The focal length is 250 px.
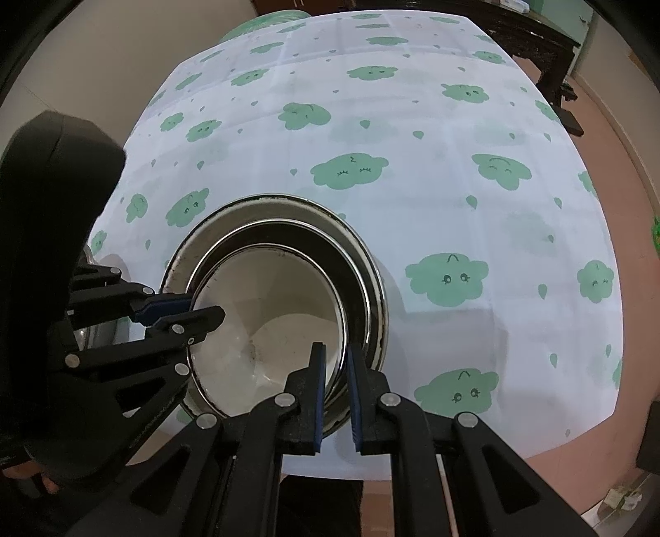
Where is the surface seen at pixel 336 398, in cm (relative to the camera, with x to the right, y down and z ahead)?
(0.2, 6.1, 12.7)

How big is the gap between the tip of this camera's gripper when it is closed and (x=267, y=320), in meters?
0.066

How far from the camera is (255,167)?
0.243 metres

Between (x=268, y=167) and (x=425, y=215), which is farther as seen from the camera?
(x=268, y=167)

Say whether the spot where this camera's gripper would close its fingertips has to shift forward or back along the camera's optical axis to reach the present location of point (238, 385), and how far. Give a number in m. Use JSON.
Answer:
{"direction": "forward", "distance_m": 0.027}

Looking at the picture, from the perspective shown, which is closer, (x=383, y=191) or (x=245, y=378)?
(x=245, y=378)

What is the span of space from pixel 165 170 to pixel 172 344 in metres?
0.307

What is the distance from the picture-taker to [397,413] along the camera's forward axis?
0.069 metres

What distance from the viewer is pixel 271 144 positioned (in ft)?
0.808

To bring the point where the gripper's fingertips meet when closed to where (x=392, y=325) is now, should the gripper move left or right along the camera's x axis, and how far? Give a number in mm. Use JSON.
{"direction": "right", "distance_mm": 44}

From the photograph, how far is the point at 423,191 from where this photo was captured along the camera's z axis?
20.3 centimetres

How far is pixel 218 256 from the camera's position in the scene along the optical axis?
162 mm

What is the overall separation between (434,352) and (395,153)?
0.182 m

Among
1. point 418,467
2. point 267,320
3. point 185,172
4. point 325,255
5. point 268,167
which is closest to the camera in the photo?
point 418,467

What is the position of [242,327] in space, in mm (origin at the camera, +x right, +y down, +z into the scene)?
(-65, 31, 173)

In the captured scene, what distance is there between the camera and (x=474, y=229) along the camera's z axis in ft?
0.614

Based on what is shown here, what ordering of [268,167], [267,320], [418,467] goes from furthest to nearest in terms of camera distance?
[268,167] → [267,320] → [418,467]

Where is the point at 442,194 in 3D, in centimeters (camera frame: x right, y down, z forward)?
(9.8, -8.0, 19.9)

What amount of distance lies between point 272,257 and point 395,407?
11.9 cm

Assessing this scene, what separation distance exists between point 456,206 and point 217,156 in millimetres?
272

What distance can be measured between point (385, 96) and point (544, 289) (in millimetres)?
267

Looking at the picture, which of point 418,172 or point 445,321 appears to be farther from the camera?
point 418,172

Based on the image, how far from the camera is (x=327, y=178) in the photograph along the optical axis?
0.223 metres

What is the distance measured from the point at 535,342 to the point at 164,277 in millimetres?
298

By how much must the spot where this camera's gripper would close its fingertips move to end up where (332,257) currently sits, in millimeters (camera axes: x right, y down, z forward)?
(-1, -52, 14)

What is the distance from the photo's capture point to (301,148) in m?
0.237

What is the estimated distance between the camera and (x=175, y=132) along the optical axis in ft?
0.975
